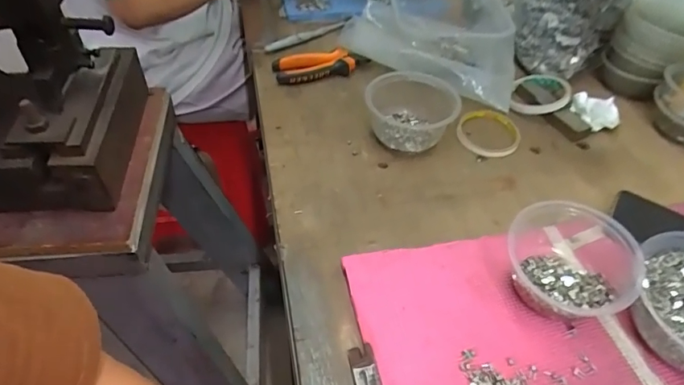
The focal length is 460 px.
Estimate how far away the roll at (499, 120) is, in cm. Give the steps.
Opposite edges: (456, 132), (520, 132)
Real span ≈ 8.6 cm
Span in pixels = 520 − 456 = 64 px
Depth = focal length × real span ÷ span in pixels = 460 × 8.6 ÷ 64 = 61.8 cm
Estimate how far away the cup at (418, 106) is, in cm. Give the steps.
Opposite edges: (365, 103), (461, 103)
Real span ≈ 12.6 cm
Span in pixels = 461 − 365 = 96 px
Depth = focal length × real span ÷ span in pixels = 460 × 12.6 ÷ 96 = 60.4 cm
